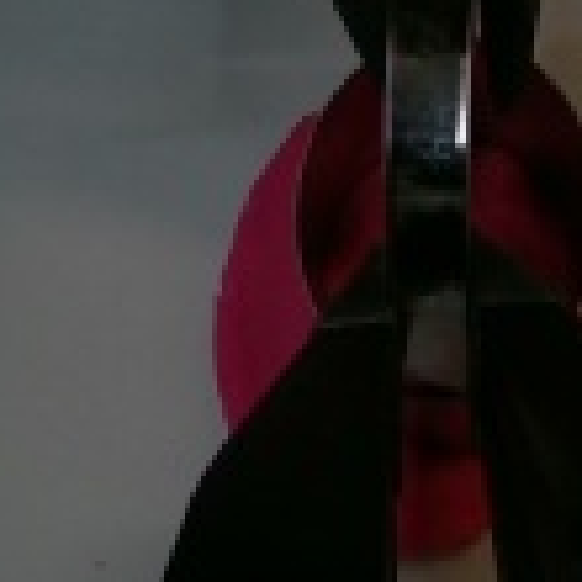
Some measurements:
What's the camera depth reading for the spot at pixel [145, 468], in cm? Answer in a sentence. -> In camera coordinates, the spot at pixel [145, 468] has a depth of 16.4 cm.
Where along the depth axis is the spot at pixel [166, 494], counting from the camera, in cm? Answer in a sentence. -> From where the picture was taken, the spot at pixel [166, 494] is about 16.2 cm away.
The spot at pixel [13, 457] to the spot at pixel [166, 494], how far, in cm? Answer in a sentence. -> The 3D distance between the spot at pixel [13, 457] and the spot at pixel [166, 494] comes to 3.1 cm.
